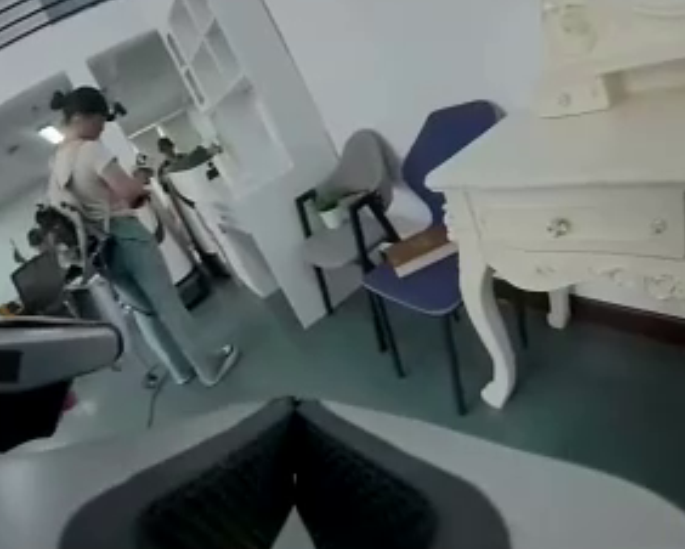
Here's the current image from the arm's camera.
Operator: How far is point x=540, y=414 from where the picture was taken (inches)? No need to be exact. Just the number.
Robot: 39
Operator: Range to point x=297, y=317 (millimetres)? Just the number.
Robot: 2009
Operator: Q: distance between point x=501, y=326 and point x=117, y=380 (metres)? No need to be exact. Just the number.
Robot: 2.34
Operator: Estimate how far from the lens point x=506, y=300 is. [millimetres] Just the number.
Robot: 1432
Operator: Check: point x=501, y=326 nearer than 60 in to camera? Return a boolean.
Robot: True
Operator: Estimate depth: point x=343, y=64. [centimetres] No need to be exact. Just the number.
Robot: 131
